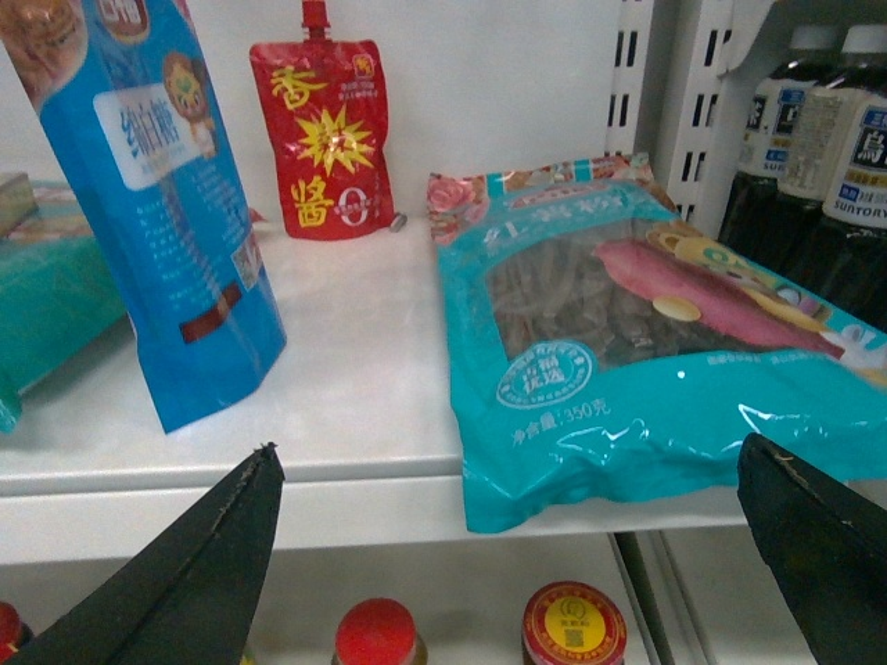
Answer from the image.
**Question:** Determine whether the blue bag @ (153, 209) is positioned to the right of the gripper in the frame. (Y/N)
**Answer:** N

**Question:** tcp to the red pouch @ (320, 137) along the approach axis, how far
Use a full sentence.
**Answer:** Counting only the direction the gripper points, the red pouch @ (320, 137) is ahead of the jaw tips by 38.6 centimetres.

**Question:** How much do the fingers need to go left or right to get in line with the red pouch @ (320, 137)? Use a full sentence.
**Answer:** I need to move sideways to line up with the red pouch @ (320, 137), and the move is 11.2 centimetres to the left.

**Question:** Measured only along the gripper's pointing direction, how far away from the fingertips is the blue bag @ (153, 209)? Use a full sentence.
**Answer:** Moving straight along its axis, the tool tip reaches the level of the blue bag @ (153, 209) after 13.8 centimetres.

